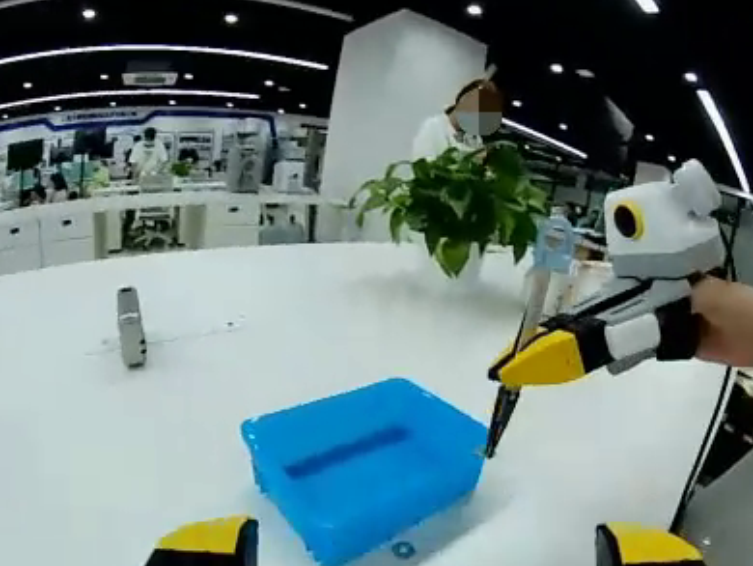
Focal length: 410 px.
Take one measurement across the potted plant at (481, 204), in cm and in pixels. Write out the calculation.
Real size ≈ 31.5 cm
Edge pixels: (390, 228), (541, 190)
Apparent size = √((541 - 390)² + (228 - 190)²) = 156 px
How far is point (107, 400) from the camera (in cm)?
32.0
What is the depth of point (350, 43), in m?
2.936
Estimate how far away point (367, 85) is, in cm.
280.1
